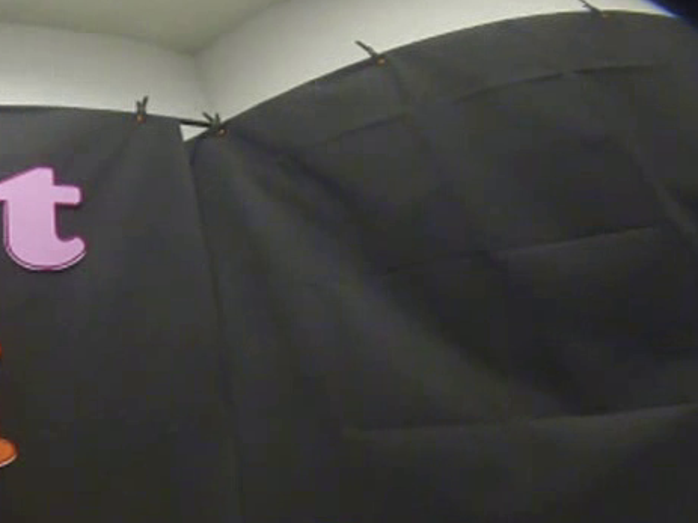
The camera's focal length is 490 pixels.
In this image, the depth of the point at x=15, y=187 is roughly 0.83 meters.
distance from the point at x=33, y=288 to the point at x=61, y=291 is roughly 0.06 meters
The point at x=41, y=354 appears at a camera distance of 0.77 meters.
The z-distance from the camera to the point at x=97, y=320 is 0.88 meters.
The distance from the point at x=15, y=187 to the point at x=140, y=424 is 0.63 meters.
